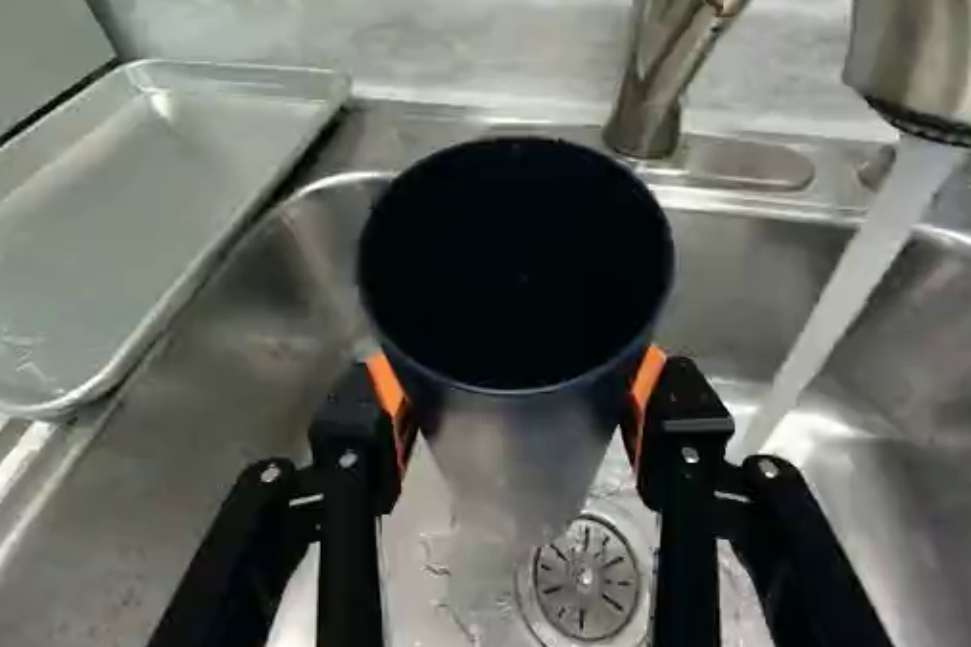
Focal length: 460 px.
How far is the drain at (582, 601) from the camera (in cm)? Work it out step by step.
Physical span ≈ 10.7 cm
Edges: (537, 638), (647, 551)
Span in pixels = √((647 - 537)² + (638 - 551)²) = 140 px
Distance from the camera = focal length × physical span / span in pixels = 460 × 10.7 / 140 = 35.2 cm
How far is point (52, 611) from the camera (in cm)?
19.9
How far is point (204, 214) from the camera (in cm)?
32.0
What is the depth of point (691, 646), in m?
0.082
